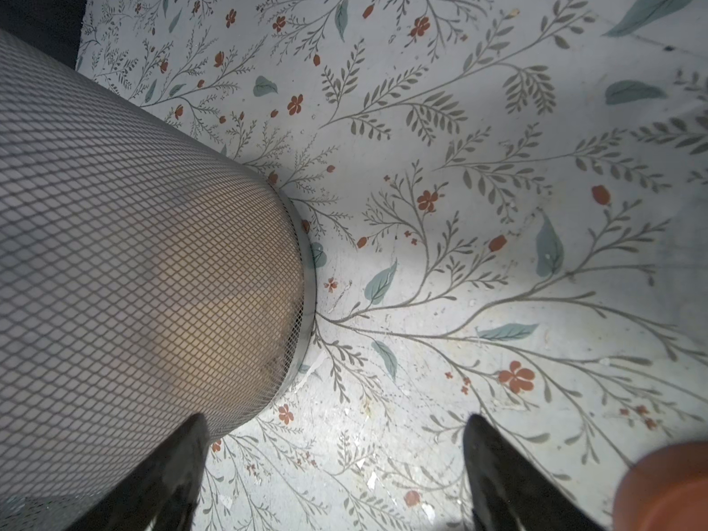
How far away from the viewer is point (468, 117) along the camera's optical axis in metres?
0.19

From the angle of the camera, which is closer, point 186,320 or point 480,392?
point 186,320

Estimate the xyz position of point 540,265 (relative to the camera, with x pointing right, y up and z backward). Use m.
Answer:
(0.099, 0.000, -0.166)

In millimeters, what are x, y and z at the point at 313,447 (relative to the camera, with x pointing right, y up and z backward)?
(-30, -124, -219)

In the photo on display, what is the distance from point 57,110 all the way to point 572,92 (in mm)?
242

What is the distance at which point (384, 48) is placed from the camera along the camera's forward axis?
21.7 centimetres

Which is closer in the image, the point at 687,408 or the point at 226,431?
the point at 687,408

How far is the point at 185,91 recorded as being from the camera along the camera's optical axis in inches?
12.89

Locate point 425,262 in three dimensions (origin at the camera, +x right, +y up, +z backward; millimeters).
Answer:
(44, 2, -193)

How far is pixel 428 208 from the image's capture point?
195 mm

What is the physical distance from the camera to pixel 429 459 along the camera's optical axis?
18.3 centimetres

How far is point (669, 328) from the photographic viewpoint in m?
0.14

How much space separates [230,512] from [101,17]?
0.66 metres

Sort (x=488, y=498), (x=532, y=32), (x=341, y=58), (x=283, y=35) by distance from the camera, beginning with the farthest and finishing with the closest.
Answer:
1. (x=283, y=35)
2. (x=341, y=58)
3. (x=532, y=32)
4. (x=488, y=498)

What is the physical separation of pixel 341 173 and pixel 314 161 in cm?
2.8

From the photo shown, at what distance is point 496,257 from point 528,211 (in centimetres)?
2.8

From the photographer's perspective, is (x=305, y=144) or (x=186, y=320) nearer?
(x=186, y=320)

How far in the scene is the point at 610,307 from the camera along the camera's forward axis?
0.15 meters

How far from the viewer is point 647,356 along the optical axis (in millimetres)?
145

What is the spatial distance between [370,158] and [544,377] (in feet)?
0.53

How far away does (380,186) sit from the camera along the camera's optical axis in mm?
211

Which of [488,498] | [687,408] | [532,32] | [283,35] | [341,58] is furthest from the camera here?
[283,35]

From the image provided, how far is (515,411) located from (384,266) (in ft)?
0.34
